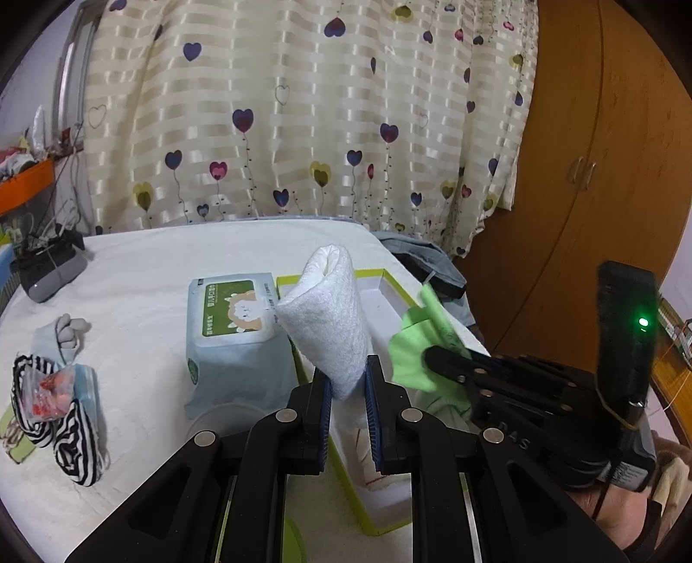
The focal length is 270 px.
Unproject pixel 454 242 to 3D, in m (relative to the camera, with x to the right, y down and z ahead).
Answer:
(0.426, -0.203, 0.971)

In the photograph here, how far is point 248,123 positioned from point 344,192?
0.335 metres

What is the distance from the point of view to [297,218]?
543 millimetres

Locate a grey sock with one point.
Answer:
(65, 334)

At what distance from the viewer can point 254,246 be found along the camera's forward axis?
1.376ft

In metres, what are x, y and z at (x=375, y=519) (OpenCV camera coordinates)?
(0.023, 0.169, 0.147)

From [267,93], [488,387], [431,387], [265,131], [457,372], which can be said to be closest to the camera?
[488,387]

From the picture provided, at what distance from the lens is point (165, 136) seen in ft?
1.364

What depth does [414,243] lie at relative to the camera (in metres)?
0.761

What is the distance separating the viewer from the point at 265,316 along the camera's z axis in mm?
209

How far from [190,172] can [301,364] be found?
56.2cm

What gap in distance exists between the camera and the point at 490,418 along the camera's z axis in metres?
0.105

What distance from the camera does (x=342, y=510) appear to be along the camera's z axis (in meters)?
0.152

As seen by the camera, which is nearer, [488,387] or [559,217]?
[488,387]

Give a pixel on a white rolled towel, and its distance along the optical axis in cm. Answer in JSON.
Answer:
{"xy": [329, 321], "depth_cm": 9.2}

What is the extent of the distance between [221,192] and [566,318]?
111.1 centimetres

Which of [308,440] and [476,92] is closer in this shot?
[308,440]

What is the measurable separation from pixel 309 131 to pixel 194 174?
1.010 feet

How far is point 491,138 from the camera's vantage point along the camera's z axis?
0.691 metres
